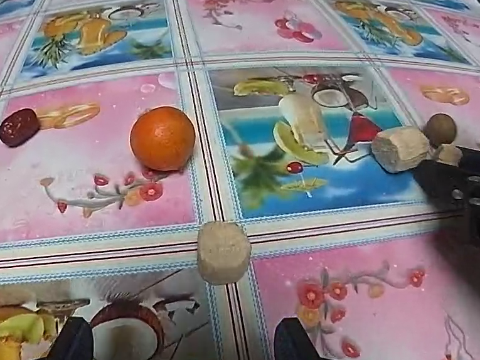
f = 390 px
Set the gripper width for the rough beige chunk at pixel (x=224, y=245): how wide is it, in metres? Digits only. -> 0.02
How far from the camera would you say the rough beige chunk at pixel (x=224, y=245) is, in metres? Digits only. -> 0.16
